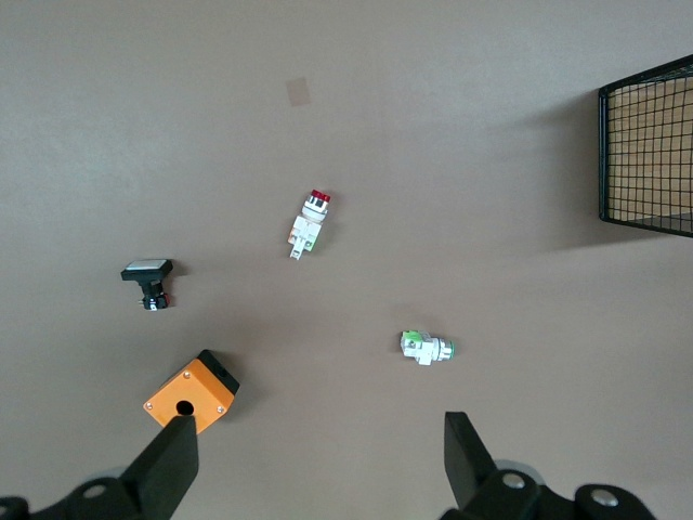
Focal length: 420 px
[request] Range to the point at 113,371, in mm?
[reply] ~565 millimetres
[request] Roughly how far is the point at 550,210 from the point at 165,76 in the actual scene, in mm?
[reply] ~484 millimetres
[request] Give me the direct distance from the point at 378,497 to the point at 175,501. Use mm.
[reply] ~555 millimetres
